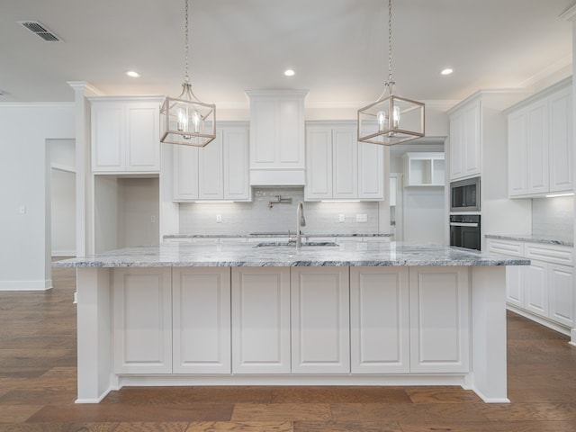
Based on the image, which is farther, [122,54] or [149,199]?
[149,199]

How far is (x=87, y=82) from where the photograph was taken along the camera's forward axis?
446cm

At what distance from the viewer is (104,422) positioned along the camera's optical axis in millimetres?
1933

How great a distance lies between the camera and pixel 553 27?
3.17 metres

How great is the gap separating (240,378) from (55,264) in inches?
54.4

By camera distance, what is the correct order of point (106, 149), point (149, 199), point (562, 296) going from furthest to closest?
point (149, 199), point (106, 149), point (562, 296)

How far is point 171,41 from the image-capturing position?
342 cm

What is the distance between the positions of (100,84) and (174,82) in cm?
102

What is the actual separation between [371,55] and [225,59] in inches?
64.1

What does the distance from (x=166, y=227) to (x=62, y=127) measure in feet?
7.78

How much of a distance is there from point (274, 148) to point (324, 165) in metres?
0.77

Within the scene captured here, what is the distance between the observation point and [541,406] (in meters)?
2.06

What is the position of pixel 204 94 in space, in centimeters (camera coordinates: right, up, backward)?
(-121, 176, -488)

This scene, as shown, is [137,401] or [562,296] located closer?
[137,401]

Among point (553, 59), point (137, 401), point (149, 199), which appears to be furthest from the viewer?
point (149, 199)

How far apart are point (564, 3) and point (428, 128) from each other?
247 centimetres

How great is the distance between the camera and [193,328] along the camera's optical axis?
2.27 metres

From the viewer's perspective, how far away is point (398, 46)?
352cm

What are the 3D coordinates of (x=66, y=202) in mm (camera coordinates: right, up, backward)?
(-6399, 376, -9711)

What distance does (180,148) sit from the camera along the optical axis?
4910 mm

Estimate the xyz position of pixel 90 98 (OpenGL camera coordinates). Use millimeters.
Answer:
(-2666, 1585, -4543)

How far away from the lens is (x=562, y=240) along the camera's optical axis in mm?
3564

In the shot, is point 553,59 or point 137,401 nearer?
point 137,401
